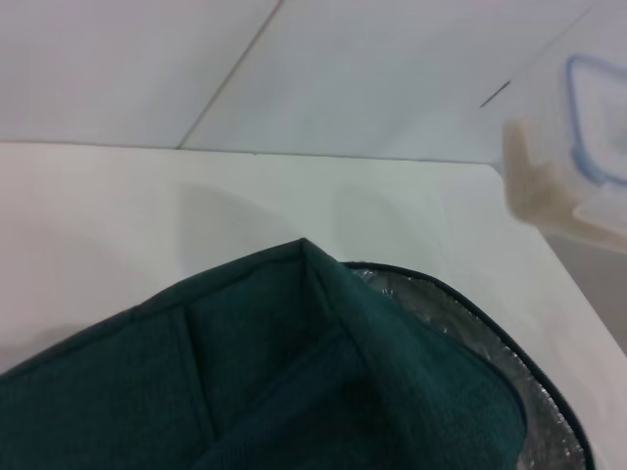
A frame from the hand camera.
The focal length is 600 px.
Pick the nearer of the spot at pixel column 74, row 317 and the spot at pixel column 538, row 319.

The spot at pixel column 74, row 317

Which of these two is further from the camera: the spot at pixel column 454, row 188, the spot at pixel column 252, row 122?

The spot at pixel column 454, row 188

distance camera the spot at pixel column 156, row 19
[metres]

0.367m

Which has the larger distance to the camera, the spot at pixel column 428, row 44 or the spot at pixel column 120, row 240?

The spot at pixel column 428, row 44

Estimate, in the real 3D scene, the distance from the spot at pixel column 538, row 319 to the spot at pixel column 428, row 44. [metres]

0.382m

Let me check the distance from the spot at pixel column 454, row 188 to the spot at pixel column 252, row 122. [metres]

0.368m

